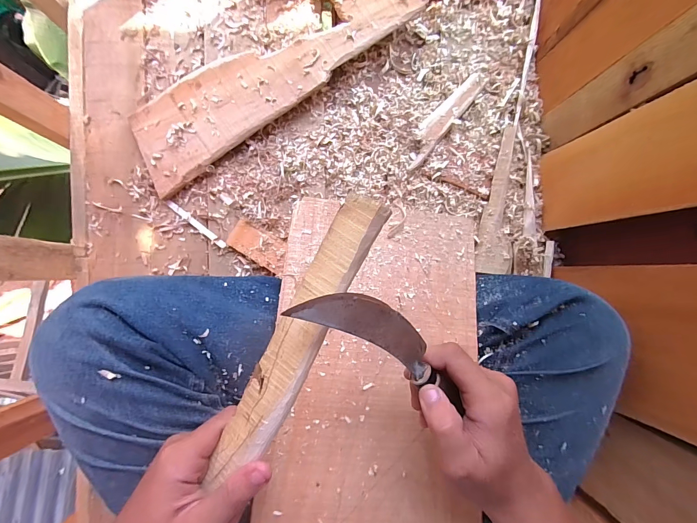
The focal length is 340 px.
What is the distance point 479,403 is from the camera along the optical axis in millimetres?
206

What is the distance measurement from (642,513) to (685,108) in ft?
1.401

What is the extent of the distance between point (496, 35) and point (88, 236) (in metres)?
0.687

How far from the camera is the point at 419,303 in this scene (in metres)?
0.336

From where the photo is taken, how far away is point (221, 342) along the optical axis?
0.947 feet

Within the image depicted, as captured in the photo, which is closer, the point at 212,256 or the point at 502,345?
the point at 502,345

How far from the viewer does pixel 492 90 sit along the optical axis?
520 millimetres

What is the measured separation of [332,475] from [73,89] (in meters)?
0.615

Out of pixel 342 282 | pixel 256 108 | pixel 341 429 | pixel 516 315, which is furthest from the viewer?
pixel 256 108

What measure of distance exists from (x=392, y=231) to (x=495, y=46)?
0.394 m

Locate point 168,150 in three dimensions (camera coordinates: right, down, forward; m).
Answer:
(-0.257, -0.159, 0.479)

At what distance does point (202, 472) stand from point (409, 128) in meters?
0.489

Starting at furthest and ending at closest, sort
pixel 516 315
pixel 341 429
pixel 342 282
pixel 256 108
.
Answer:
pixel 256 108 → pixel 516 315 → pixel 341 429 → pixel 342 282

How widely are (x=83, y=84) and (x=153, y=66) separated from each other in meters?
0.104

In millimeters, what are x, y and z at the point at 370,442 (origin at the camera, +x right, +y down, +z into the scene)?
(19, 161, 297)

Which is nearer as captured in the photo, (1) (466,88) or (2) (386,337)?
(2) (386,337)

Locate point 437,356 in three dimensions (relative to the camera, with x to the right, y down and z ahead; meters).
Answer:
(0.059, 0.063, 0.222)

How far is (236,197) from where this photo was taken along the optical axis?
50.0cm

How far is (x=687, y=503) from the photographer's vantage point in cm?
32.9

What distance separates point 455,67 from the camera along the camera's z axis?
51.7cm

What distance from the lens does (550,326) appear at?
33.0cm

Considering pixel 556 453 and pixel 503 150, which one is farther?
pixel 503 150

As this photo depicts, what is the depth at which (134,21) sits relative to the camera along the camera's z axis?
49.5cm
